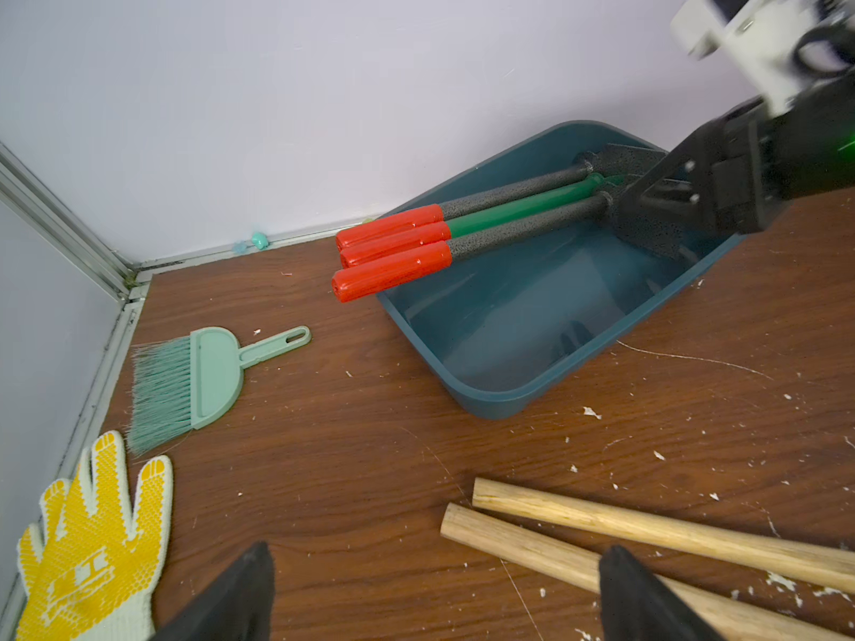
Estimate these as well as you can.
### Moving the yellow glove horizontally to reach the green shaft: right or left?
Options: left | right
right

### Which direction on screen, down or up, brings the yellow glove to the handle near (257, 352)?
Options: up | down
up

### gripper right or left of the handle?
Options: left | right
right

### Which way, up or down in the image, would the yellow glove have to slide to end up at the green shaft?
Options: up | down
up

